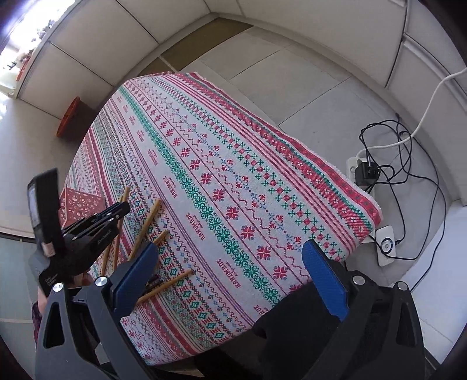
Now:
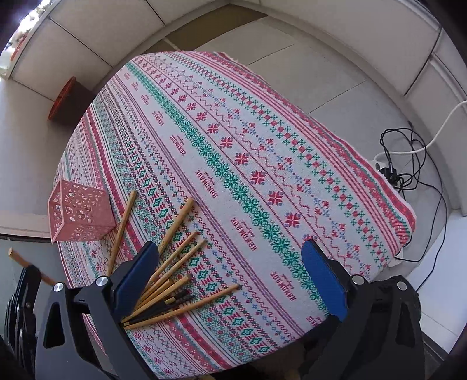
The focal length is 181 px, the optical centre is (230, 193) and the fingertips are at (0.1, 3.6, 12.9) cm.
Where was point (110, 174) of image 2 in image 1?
[106, 184]
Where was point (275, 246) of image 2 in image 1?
[218, 236]
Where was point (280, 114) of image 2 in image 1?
[227, 123]
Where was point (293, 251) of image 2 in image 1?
[233, 241]
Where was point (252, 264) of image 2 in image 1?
[202, 252]
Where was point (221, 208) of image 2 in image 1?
[180, 205]
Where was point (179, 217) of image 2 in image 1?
[150, 214]
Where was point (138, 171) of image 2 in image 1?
[125, 180]
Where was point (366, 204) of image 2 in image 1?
[306, 195]
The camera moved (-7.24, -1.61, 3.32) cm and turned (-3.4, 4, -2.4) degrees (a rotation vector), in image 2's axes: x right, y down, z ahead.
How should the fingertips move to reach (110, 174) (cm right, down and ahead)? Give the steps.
Match in image 1: (106, 184)
Lens distortion: too large to triangulate
Depth ≈ 25.5 cm
Right of the camera ≈ -20.4 cm
Down from the camera ≈ -3.2 cm
From the fingertips = (right, down, depth) − fingertips = (-20.4, -3.2, 25.5) − (0.1, 3.6, 12.9) = (-20.5, -6.8, 12.6) cm
Between the fingers? no
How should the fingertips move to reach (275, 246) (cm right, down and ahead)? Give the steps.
Match in image 1: (218, 236)
Lens distortion: small
Corrected for the turn = (218, 236) rotated by (3.4, -4, 2.4) degrees = (204, 224)
Shift in x = 204 − 275 = -71 px
Pixels from centre = 204 − 230 = -26 px
Depth = (focal length × move right − pixels from centre × move ahead) / shift = (181 × (-7.24) − (-26) × 3.32) / (-71) = (-1310.44 − (-86.32)) / (-71) = -1224.12 / (-71) = 17.2 cm
Right of the camera ≈ 4.5 cm
Down from the camera ≈ 5.3 cm
From the fingertips = (right, down, depth) − fingertips = (4.5, 5.3, 17.2) − (0.1, 3.6, 12.9) = (4.4, 1.7, 4.3) cm
Between the fingers? no
